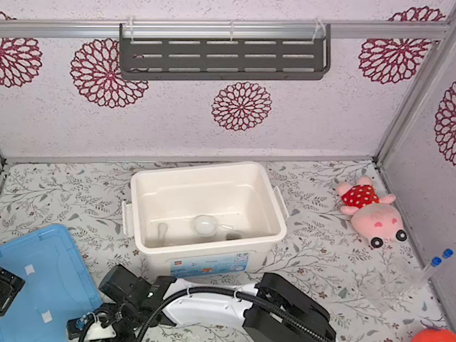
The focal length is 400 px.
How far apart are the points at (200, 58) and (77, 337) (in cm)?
67.1
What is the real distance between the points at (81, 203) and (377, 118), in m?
0.890
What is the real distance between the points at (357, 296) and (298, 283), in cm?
13.7
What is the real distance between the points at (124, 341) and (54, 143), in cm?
68.1
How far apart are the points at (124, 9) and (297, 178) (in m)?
0.669
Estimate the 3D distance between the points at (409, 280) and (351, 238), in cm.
16.1
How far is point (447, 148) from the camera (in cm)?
100.9
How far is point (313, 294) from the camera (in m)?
0.961
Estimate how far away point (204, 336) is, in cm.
89.5
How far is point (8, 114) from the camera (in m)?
1.153
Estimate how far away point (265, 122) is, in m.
1.191
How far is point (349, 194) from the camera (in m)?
1.095
